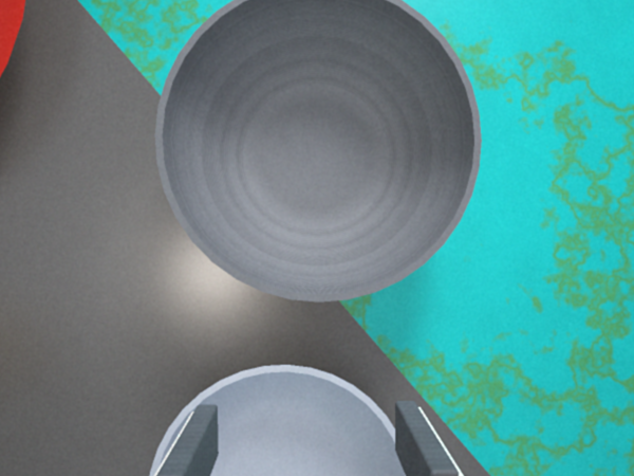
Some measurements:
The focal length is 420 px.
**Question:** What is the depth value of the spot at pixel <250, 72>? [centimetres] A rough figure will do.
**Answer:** About 20 cm.

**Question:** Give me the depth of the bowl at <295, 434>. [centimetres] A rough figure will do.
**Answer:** About 21 cm.

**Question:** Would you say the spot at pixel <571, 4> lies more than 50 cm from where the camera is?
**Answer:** No.

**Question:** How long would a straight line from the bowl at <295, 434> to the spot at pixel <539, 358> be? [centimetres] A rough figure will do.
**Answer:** About 13 cm.

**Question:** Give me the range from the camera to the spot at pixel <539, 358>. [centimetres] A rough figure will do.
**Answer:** About 22 cm.

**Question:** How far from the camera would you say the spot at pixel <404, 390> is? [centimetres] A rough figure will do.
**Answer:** About 21 cm.

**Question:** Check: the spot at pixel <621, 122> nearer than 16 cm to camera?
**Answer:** No.

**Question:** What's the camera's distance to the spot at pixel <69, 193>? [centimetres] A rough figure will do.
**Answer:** About 21 cm.

